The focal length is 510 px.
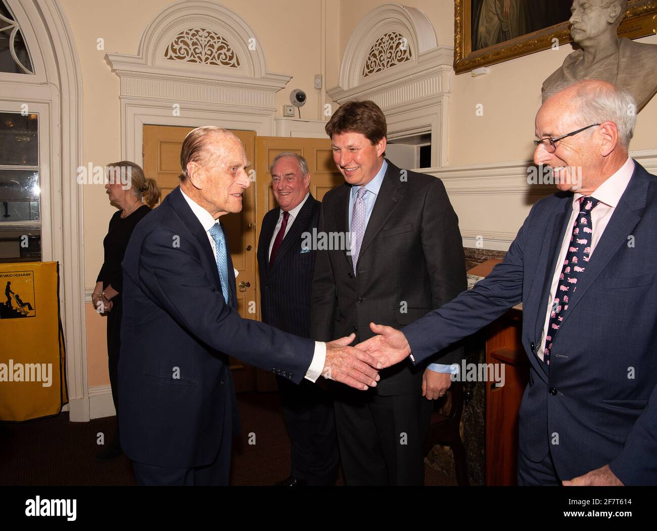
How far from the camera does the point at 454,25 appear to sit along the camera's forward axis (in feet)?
12.2

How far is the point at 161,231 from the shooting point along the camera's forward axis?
1.74 m

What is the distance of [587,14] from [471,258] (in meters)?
1.54

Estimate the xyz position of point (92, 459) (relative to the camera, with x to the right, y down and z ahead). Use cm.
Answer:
(-174, 143, 375)

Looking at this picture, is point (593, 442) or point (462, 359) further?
point (462, 359)

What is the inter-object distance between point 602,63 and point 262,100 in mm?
3328

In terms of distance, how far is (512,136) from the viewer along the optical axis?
3344 mm

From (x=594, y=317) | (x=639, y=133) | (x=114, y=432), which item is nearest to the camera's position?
(x=594, y=317)

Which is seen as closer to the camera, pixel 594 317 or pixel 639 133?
pixel 594 317

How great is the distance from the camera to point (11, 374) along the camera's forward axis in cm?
432

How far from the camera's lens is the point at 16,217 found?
14.5ft

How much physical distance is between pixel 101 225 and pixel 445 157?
9.91 feet

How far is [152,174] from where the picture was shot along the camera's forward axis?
4.62 m

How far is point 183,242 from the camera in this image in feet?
5.73

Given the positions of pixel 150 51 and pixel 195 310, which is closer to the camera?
pixel 195 310

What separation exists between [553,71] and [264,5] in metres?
3.18

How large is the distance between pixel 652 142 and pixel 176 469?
2631mm

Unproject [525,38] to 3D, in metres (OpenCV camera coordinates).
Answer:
(1.21, -1.39, 3.13)

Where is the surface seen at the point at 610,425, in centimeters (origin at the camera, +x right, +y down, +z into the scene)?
(79, 44, 142)

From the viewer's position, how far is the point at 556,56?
2.98 m

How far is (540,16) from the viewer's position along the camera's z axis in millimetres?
3021

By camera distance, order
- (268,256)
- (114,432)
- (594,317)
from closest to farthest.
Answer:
(594,317) → (268,256) → (114,432)

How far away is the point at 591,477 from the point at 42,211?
15.0 ft
